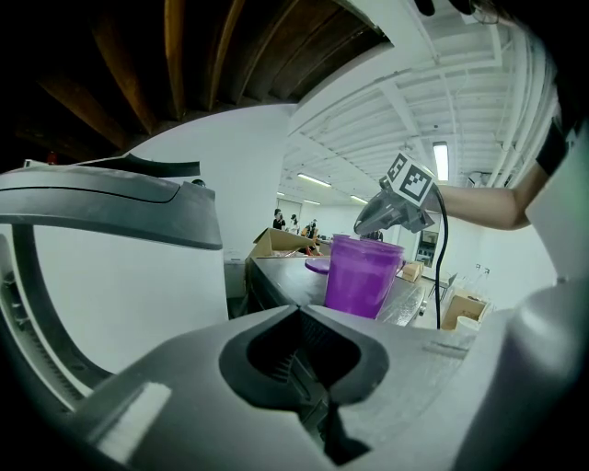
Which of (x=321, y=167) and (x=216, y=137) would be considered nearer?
(x=216, y=137)

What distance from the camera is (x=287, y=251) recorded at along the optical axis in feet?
4.049

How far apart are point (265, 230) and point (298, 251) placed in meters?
0.401

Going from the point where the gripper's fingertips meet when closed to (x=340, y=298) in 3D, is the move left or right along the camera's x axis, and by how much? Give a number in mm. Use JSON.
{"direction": "right", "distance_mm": 85}

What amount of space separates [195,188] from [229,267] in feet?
2.763

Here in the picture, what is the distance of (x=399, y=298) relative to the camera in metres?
0.358

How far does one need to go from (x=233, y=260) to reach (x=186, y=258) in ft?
2.960

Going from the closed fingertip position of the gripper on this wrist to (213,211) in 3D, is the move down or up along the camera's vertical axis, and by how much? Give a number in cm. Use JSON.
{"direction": "up", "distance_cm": 10.5}

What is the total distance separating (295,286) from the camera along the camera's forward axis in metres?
0.380

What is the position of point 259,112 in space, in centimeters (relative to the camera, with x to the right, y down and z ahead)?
(-38.7, -136.3, 119.2)

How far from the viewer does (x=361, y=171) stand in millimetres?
3162

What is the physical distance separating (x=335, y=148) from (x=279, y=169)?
1.671m

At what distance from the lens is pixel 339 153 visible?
2.603 meters

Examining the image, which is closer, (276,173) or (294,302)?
(294,302)

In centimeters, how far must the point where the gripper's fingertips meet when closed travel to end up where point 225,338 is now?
6.8

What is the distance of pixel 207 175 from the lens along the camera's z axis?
108.4cm

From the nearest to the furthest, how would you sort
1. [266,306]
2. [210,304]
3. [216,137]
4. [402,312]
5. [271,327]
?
[271,327] → [210,304] → [402,312] → [266,306] → [216,137]

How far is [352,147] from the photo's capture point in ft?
7.442

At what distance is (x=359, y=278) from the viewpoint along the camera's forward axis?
0.790ft

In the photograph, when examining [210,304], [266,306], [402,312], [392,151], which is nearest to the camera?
[210,304]

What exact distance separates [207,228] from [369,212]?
1.070 ft

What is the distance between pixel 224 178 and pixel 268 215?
2.044ft

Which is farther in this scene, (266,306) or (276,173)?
(276,173)

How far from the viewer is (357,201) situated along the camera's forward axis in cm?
524.1

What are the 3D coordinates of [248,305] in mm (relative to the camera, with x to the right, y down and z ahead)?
(-202, 299, 552)

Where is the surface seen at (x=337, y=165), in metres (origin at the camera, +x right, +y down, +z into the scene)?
(1.029, -1.781, 3.125)

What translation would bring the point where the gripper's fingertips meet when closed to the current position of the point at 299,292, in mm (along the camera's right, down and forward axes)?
(3, 92, 242)
